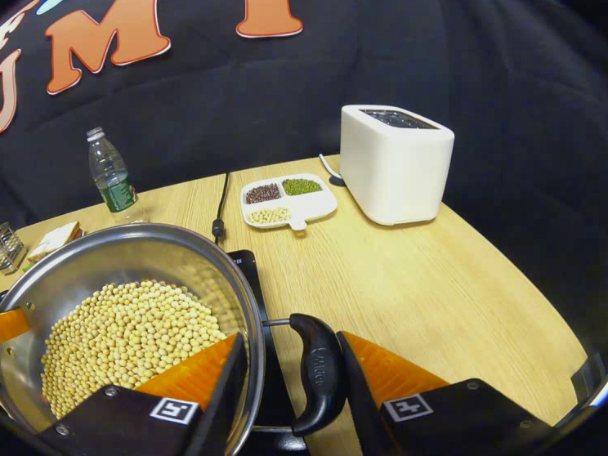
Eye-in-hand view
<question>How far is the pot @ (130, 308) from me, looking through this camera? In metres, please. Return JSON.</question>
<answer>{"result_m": 0.203}</answer>
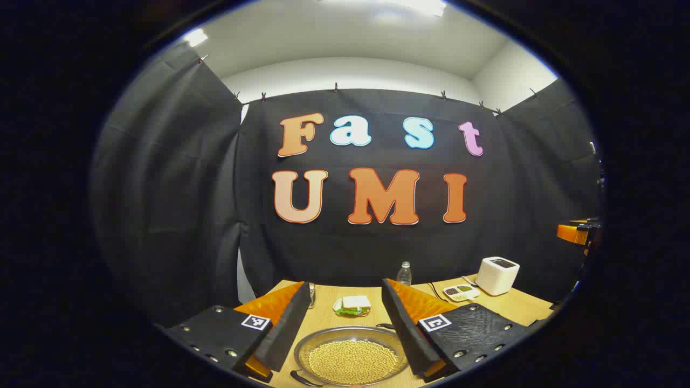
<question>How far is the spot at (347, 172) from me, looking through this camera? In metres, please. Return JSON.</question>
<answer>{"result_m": 0.883}</answer>
